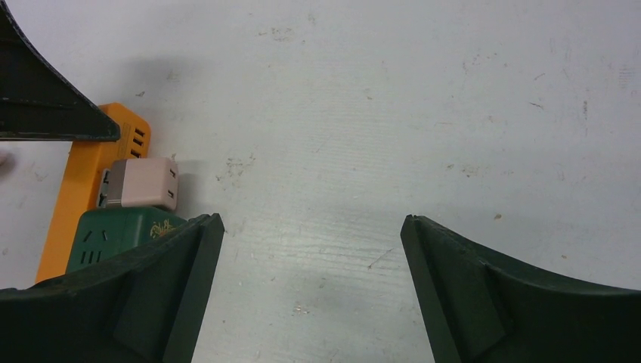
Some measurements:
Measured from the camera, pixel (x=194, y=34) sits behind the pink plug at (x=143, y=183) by 10 centimetres.
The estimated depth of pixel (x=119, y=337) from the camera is 7 centimetres.
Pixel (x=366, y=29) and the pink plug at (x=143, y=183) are 23 centimetres apart.
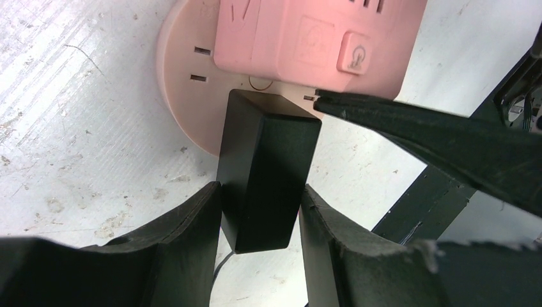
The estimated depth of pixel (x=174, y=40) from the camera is 12 centimetres.
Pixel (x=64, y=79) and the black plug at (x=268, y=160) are 11 centimetres apart.
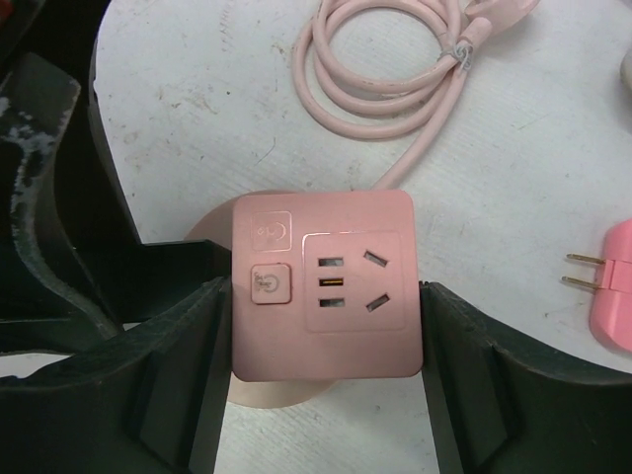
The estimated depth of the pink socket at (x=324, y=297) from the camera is 13 centimetres.
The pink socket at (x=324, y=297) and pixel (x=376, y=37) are 18 centimetres apart.
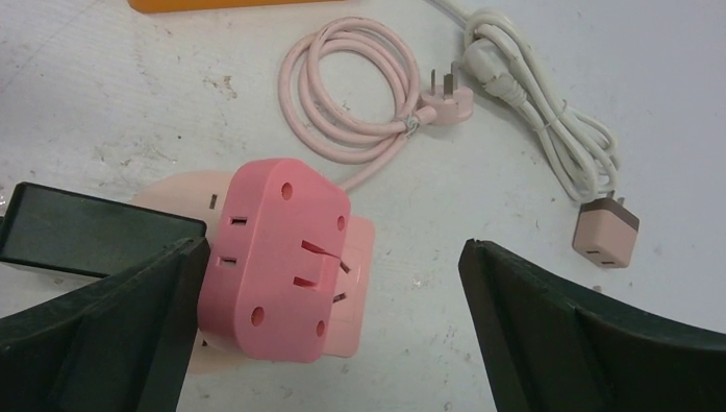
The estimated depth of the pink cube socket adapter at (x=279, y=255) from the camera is 14 centimetres.
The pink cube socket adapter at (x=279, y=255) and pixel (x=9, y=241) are 10 centimetres apart.
